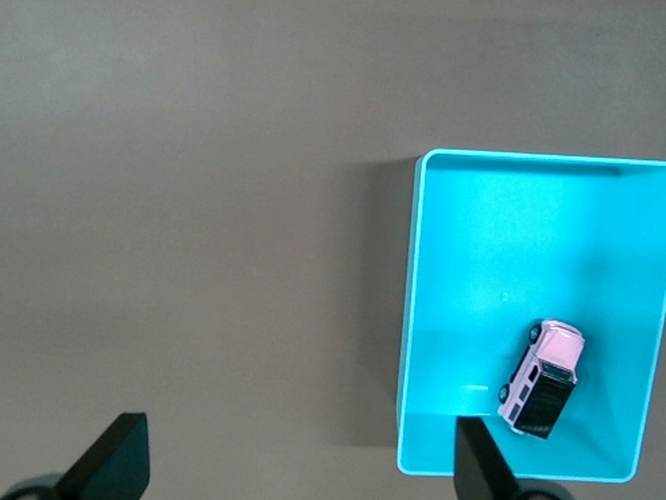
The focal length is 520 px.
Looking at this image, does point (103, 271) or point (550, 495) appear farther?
point (103, 271)

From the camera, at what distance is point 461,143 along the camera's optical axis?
1.685ft

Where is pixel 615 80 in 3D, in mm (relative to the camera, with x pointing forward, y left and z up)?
(496, -275, 166)

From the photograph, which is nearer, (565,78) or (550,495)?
(550,495)

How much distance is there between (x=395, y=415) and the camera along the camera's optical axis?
23.00 inches

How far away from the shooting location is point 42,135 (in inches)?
20.41

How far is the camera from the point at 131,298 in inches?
22.08

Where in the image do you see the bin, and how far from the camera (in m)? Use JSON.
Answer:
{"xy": [541, 236], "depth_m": 0.536}

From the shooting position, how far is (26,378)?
586 millimetres

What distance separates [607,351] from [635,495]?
212mm

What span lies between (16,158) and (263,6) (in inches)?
11.45

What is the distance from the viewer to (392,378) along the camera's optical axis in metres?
0.576

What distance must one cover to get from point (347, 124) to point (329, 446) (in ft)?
1.174

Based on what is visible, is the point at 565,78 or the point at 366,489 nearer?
the point at 565,78

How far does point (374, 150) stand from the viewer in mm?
515

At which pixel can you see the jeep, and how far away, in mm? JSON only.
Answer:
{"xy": [541, 378], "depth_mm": 517}

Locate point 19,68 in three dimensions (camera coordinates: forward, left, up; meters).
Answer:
(0.502, 0.304, 0.176)

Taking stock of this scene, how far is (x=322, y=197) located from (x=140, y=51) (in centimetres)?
22.4

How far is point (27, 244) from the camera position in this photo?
1.798 feet
